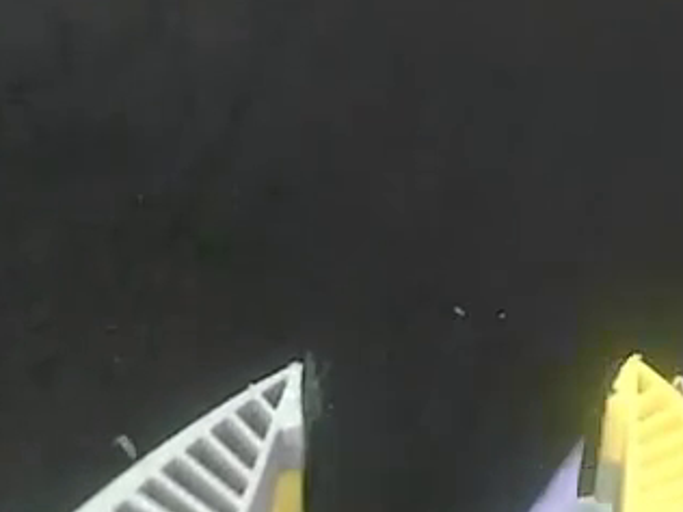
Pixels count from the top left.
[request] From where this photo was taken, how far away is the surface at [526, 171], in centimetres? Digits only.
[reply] 36.6
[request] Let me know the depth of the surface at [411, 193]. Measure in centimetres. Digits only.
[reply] 35.6
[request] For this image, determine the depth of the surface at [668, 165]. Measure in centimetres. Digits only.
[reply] 37.7
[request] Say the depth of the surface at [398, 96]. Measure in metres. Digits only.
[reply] 0.367
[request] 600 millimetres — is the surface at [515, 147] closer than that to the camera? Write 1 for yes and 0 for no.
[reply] 1
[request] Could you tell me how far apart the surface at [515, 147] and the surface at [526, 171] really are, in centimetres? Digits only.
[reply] 1.0
